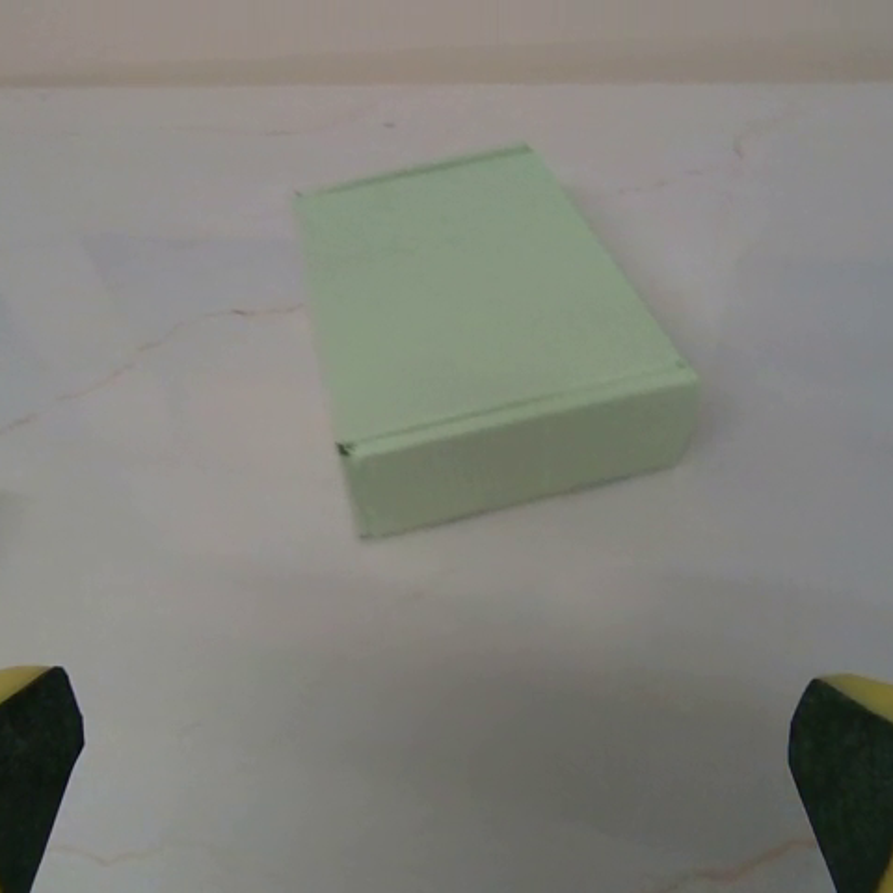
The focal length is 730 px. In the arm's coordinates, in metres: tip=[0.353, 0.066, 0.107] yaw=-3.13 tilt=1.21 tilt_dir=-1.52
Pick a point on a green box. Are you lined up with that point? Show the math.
Green box: at (503, 373)
Going straight down, the gripper lands at: (473, 881)
Error right in the image ≈ 0.016 m
Error up in the image ≈ 0.122 m
Image right, in the arm's axes = (cos(yaw), sin(yaw)) = (cos(-3.13), sin(-3.13)) = (-1.000, -0.012)
Image up, in the arm's axes = (-sin(yaw), cos(yaw)) = (0.012, -1.000)
Move = error right × image right + error up × image up = 0.016 × (-1.000, -0.012) + 0.122 × (0.012, -1.000) = (-0.015, -0.122) m
New position = tip + move = (0.353, 0.066) + (-0.015, -0.122) = (0.338, -0.056) m
Distance to move = √((-0.015)² + (-0.122)²) = 0.123 m
Lined up (within 0.02 m)? 0.123 ≥ 0.02, so no
